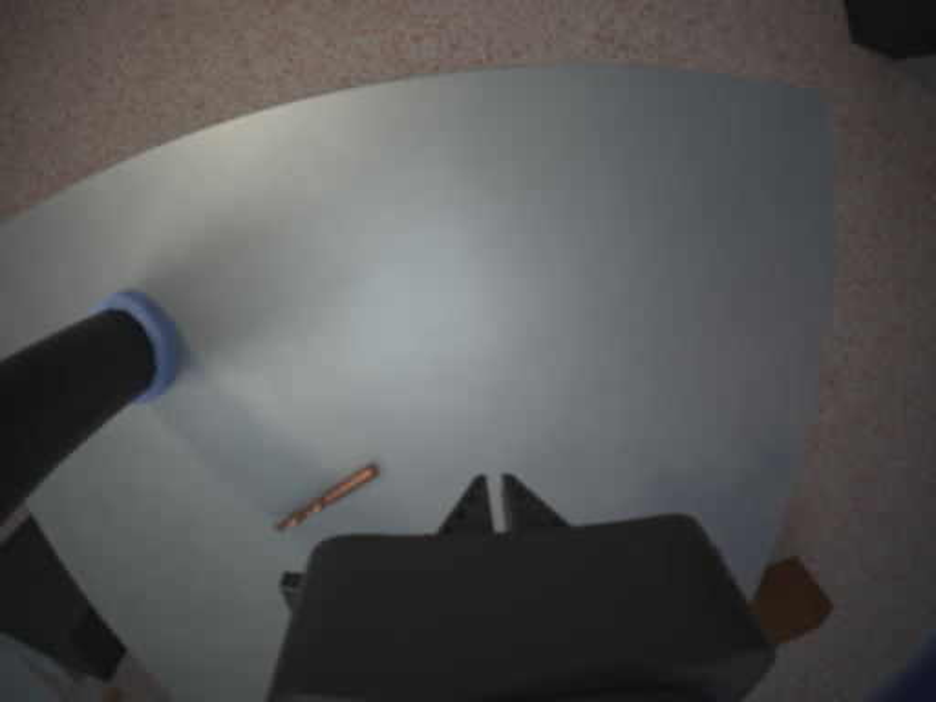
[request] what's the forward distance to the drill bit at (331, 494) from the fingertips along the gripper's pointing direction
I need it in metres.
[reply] 0.153
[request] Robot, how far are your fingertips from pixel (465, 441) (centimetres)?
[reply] 18.7
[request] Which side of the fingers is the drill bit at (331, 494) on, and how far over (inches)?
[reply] 4.3 to the left
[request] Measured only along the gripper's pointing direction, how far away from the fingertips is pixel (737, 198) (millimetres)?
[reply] 168
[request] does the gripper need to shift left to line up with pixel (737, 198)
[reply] No
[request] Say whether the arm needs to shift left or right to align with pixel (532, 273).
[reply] right
